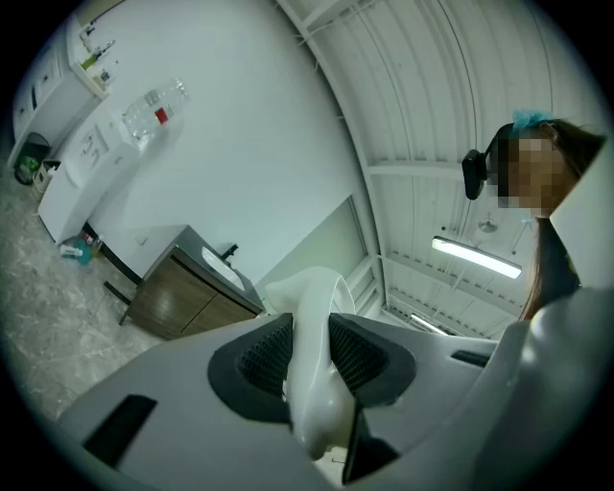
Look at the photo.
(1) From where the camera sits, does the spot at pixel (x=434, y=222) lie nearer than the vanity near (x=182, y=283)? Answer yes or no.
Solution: no
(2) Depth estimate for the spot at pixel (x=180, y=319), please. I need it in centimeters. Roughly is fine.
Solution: 67
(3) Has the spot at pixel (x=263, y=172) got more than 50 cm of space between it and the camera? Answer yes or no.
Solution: yes
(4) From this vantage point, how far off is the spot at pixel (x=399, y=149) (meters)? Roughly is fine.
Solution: 1.28
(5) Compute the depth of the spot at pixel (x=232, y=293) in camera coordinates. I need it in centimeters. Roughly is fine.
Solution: 84
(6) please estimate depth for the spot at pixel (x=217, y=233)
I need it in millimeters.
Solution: 1066
